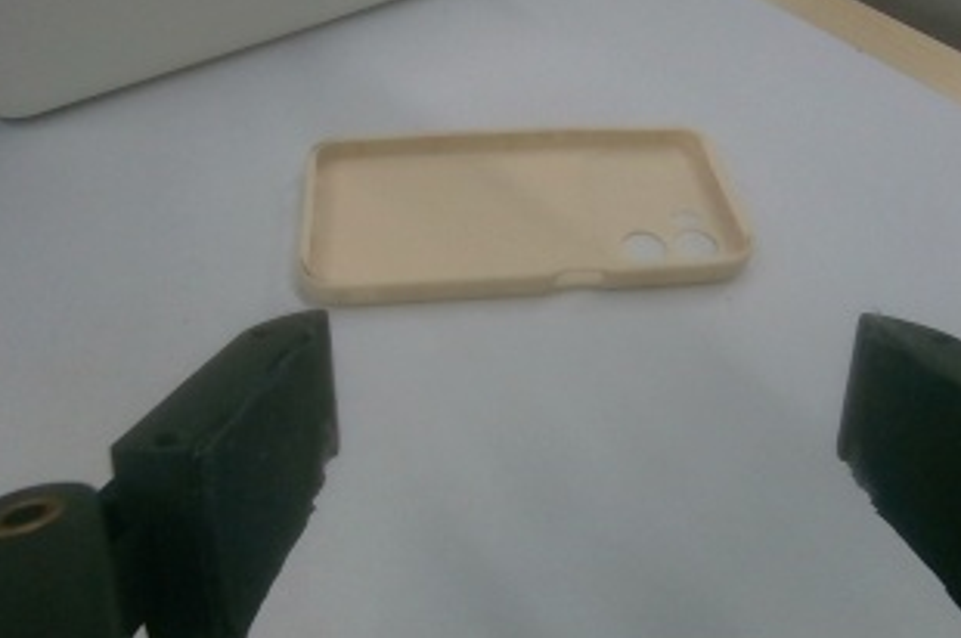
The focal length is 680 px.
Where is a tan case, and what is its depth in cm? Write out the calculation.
Pixel: (516, 209)
Edges: (299, 225), (730, 201)
Apparent size = √((730 − 299)² + (225 − 201)²) = 432 px
Physical size ≈ 16.9 cm
Distance from the camera = focal length × physical size / apparent size = 680 × 16.9 / 432 = 26.6 cm
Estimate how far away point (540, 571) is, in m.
0.186
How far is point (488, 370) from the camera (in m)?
0.224
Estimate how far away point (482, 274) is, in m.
0.240
